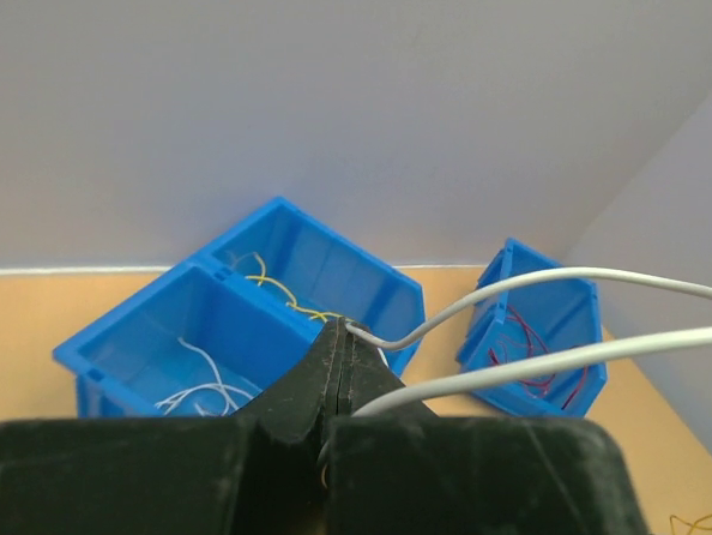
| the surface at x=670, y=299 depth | 75 cm |
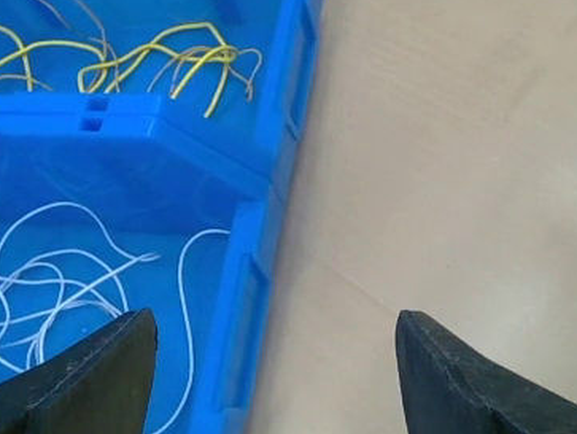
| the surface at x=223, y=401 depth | 27 cm |
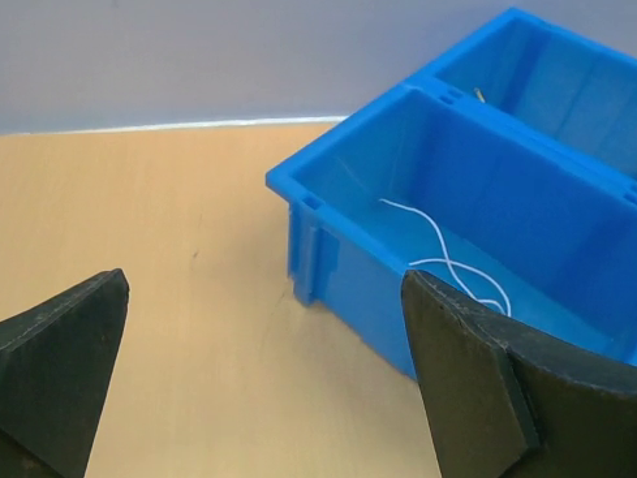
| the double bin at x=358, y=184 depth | 39 cm |
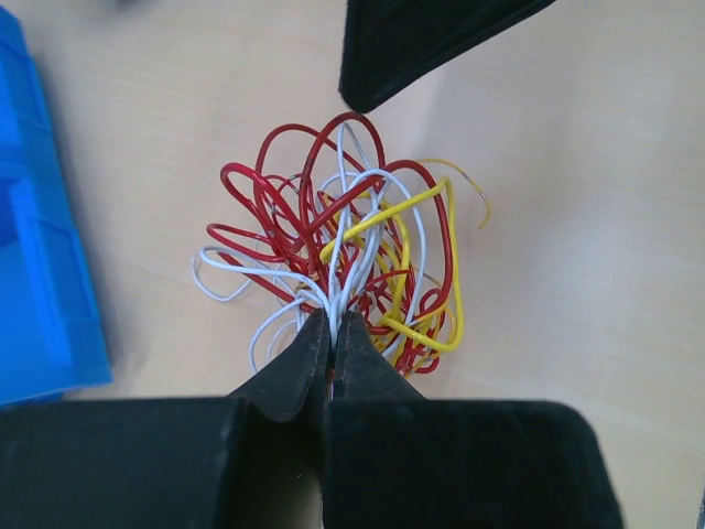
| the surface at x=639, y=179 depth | 27 cm |
